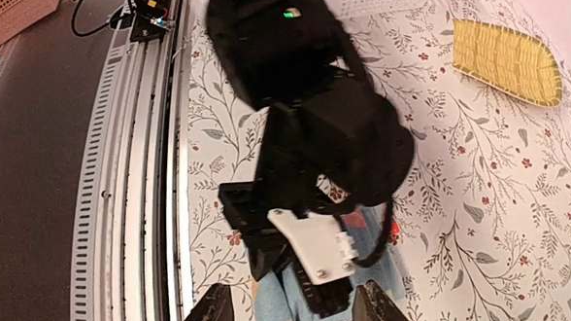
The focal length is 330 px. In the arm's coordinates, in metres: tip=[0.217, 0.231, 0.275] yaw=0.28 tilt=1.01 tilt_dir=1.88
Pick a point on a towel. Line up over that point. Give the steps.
Towel: pixel (282, 311)
Going straight down, the gripper lands at: (304, 309)
Error right in the image: about -0.024 m
Error up in the image: about -0.003 m
Image right, in the arm's axes = (cos(yaw), sin(yaw)) = (cos(0.28), sin(0.28)) = (0.961, 0.276)
Image up, in the arm's axes = (-sin(yaw), cos(yaw)) = (-0.276, 0.961)
Move = error right * image right + error up * image up = -0.024 * (0.961, 0.276) + (-0.003) * (-0.276, 0.961) = (-0.022, -0.010) m
Target = tip + move = (0.217, 0.231) + (-0.022, -0.010) = (0.195, 0.221) m
Distance to move = sqrt((-0.022)^2 + (-0.010)^2) = 0.024 m
Lined up already (within 0.02 m)? 0.024 >= 0.02, so no
